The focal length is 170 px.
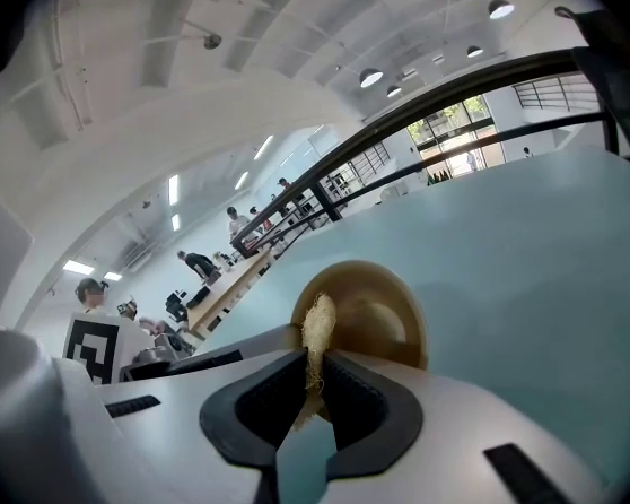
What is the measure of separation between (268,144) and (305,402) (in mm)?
6113

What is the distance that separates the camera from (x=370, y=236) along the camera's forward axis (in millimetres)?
426

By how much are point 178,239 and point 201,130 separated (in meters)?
4.279

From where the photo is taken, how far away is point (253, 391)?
0.056m

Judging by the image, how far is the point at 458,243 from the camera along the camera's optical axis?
0.733 ft

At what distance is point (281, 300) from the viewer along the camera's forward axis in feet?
1.425

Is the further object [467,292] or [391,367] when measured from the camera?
[467,292]

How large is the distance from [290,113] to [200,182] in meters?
3.210

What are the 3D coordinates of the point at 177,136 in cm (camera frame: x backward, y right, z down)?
(-176.7, -190.0, -166.1)

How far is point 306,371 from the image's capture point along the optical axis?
93mm

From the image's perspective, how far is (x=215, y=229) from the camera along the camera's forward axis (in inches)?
214.30

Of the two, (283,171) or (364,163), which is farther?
(283,171)

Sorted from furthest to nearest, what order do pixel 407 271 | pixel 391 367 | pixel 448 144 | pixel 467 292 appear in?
pixel 448 144 → pixel 407 271 → pixel 467 292 → pixel 391 367

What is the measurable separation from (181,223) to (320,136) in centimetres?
534.0

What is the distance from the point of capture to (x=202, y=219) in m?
5.372

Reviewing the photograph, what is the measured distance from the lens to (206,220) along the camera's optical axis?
5.434 m

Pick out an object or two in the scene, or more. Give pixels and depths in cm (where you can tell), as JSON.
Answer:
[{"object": "scrubber", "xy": [318, 322], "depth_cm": 11.1}, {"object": "bowl", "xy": [388, 312]}]

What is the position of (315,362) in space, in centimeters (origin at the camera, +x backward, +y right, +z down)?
(-9.6, 0.0, 7.0)
